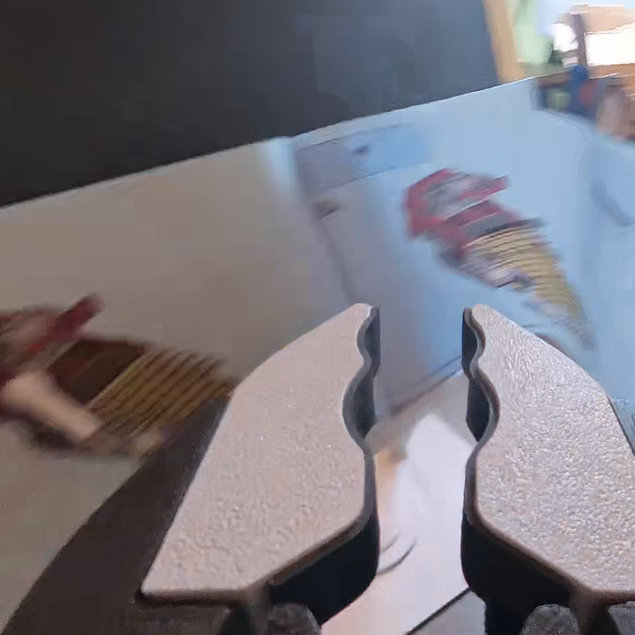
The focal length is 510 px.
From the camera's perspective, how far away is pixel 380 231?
0.234 m

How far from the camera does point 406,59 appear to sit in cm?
25.4

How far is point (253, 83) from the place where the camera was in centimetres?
20.5

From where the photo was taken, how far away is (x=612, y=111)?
416 mm

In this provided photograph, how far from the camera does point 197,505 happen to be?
0.077 m

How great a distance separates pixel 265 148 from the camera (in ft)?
0.628

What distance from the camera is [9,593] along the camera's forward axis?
16.0 centimetres

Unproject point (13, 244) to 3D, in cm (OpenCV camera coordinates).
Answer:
(-7.4, -1.8, 15.4)

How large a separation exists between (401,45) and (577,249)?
0.132 m

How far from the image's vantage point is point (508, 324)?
10.9 cm

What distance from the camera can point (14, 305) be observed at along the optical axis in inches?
6.10

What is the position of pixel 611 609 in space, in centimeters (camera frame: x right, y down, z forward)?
(3.6, 3.5, 5.4)

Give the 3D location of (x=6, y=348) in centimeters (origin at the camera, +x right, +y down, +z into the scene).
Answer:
(-7.8, 0.9, 15.6)
